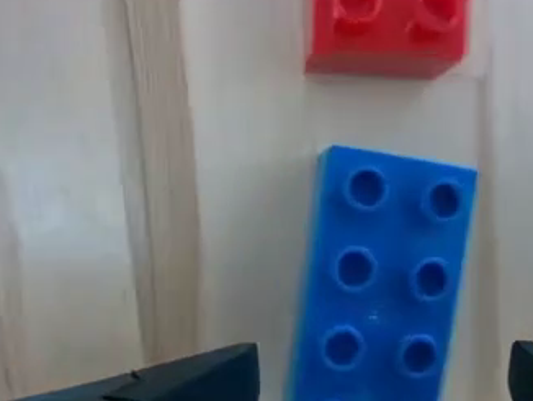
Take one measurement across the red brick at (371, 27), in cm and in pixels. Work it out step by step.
True size ≈ 3.1 cm
Endpoints: (309, 27), (468, 27)
Apparent size = 468 - 309 = 159 px
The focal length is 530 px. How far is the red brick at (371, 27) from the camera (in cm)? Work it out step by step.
Depth = focal length · true size / apparent size = 530 · 3.1 / 159 = 10.3 cm
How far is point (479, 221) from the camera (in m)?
0.131
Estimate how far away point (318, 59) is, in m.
0.110
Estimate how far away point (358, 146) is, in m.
0.123
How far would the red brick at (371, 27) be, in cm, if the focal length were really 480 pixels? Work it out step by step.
Depth = focal length · true size / apparent size = 480 · 3.1 / 159 = 9.4 cm
